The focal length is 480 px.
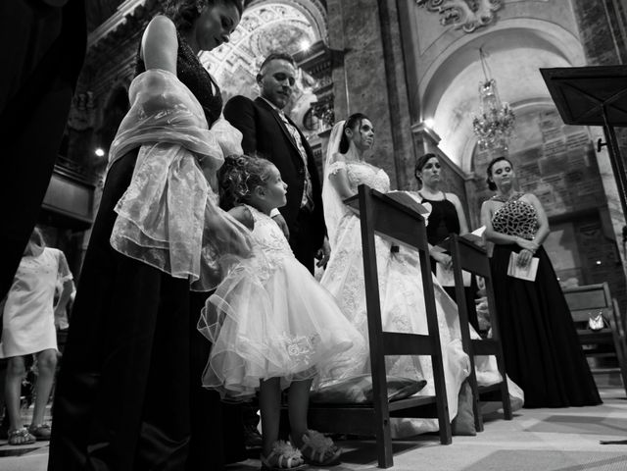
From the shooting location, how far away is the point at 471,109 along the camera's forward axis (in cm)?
892

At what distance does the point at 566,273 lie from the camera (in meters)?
8.77

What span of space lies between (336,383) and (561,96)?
5.75 ft

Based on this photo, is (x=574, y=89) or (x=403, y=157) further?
(x=403, y=157)

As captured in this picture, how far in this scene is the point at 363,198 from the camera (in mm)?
2111

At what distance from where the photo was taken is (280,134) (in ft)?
8.80

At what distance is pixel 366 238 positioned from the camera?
2.11 metres

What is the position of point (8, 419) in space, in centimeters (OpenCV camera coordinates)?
(-262, 158, 413)

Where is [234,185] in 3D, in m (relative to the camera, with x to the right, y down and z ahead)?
(-0.33, -0.21, 2.00)

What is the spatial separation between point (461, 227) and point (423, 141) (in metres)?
3.01

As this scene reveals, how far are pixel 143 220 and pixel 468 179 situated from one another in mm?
9440

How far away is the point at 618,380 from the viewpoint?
19.6 ft

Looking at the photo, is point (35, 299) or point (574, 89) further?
point (35, 299)

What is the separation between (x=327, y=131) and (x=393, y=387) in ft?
19.7

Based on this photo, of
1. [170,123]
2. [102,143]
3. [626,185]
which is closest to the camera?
[170,123]

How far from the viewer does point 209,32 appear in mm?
1891

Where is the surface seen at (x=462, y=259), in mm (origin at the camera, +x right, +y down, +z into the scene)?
(923, 148, 2973)

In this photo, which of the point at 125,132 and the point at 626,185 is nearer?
the point at 125,132

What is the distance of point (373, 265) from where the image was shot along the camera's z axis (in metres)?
2.12

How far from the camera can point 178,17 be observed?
74.1 inches

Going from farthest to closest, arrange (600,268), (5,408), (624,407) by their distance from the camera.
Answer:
(600,268), (5,408), (624,407)

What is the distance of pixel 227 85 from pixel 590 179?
8.40 m

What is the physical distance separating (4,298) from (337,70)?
7555 mm
